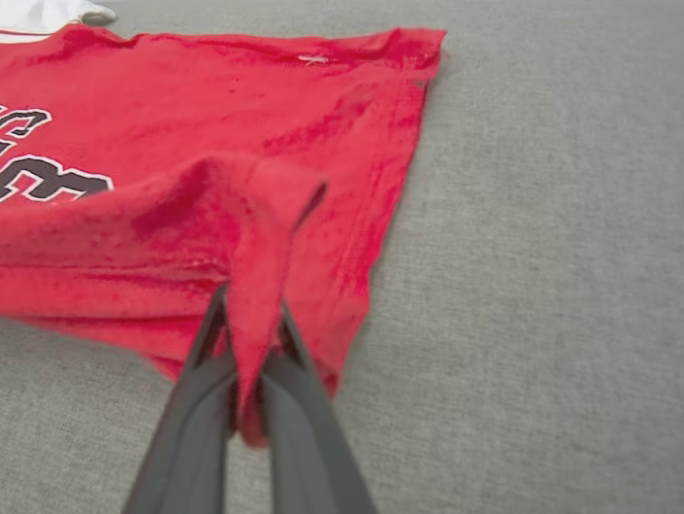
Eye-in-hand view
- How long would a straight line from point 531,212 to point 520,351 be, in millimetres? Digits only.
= 69
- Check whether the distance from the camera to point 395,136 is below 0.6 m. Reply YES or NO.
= YES.
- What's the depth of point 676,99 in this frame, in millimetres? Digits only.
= 284
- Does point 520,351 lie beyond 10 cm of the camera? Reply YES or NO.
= YES.
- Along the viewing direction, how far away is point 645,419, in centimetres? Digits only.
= 18.3
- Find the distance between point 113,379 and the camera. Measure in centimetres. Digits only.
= 18.3
